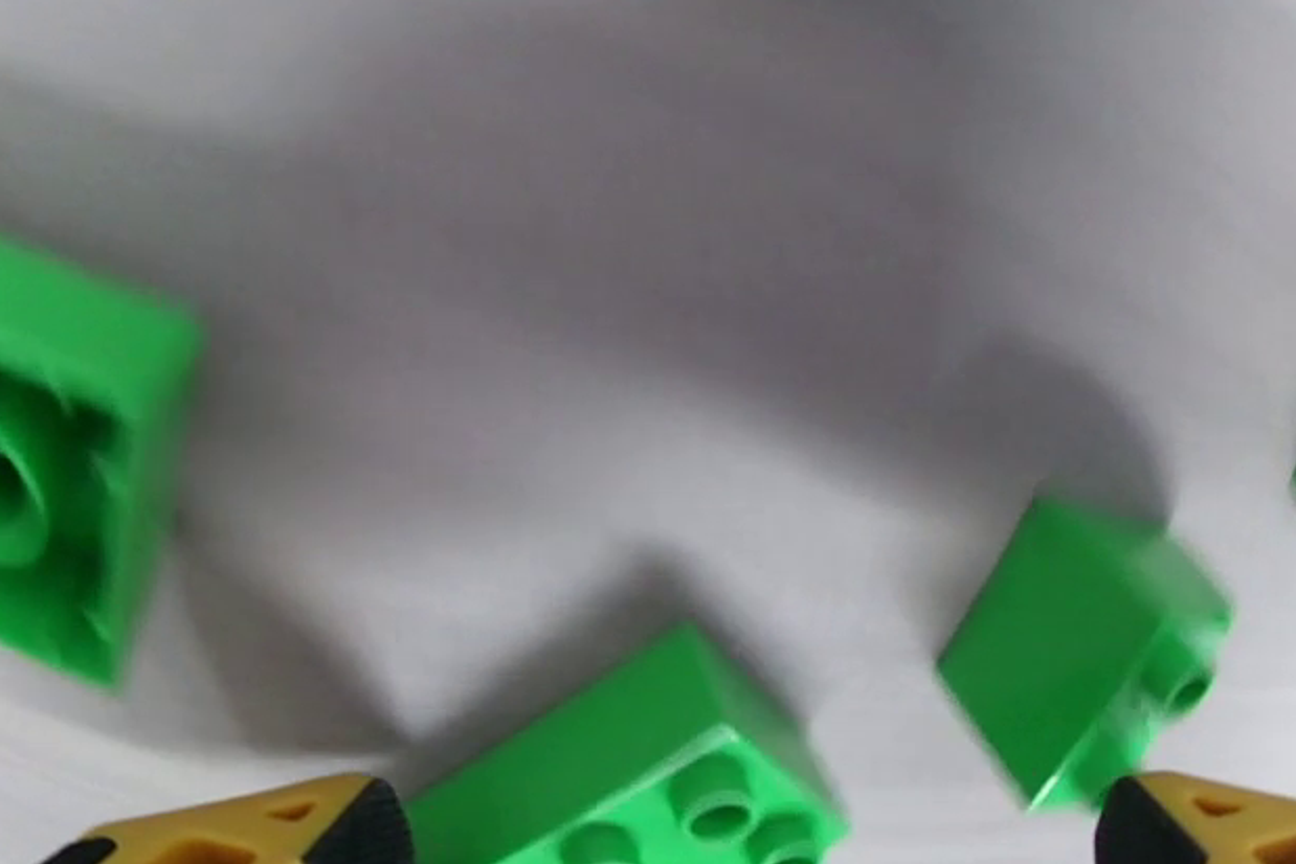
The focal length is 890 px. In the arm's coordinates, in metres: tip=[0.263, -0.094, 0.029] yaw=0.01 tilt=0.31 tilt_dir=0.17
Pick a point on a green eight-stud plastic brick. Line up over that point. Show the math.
Green eight-stud plastic brick: at (627, 821)
Spot straight below the gripper: (734, 839)
Gap right in the image ≈ -0.012 m
Gap up in the image ≈ 0.004 m
Image right, in the arm's axes = (cos(yaw), sin(yaw)) = (cos(0.01), sin(0.01)) = (1.000, 0.010)
Image up, in the arm's axes = (-sin(yaw), cos(yaw)) = (-0.010, 1.000)
Move = gap right × image right + gap up × image up = -0.012 × (1.000, 0.010) + 0.004 × (-0.010, 1.000) = (-0.012, 0.004) m
Goal = tip + move = (0.263, -0.094) + (-0.012, 0.004) = (0.251, -0.090) m
Length of the move = √((-0.012)² + 0.004²) = 0.013 m
Lined up already (within 0.02 m)? 0.013 < 0.02, so yes
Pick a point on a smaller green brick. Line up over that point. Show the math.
Smaller green brick: at (1077, 664)
Spot straight below the gripper: (734, 839)
Gap right in the image ≈ 0.045 m
Gap up in the image ≈ 0.013 m
Image right, in the arm's axes = (cos(yaw), sin(yaw)) = (cos(0.01), sin(0.01)) = (1.000, 0.010)
Image up, in the arm's axes = (-sin(yaw), cos(yaw)) = (-0.010, 1.000)
Move = gap right × image right + gap up × image up = 0.045 × (1.000, 0.010) + 0.013 × (-0.010, 1.000) = (0.045, 0.013) m
Goal = tip + move = (0.263, -0.094) + (0.045, 0.013) = (0.308, -0.081) m
Length of the move = √(0.045² + 0.013²) = 0.047 m
Lined up already (within 0.02 m)? 0.047 ≥ 0.02, so no
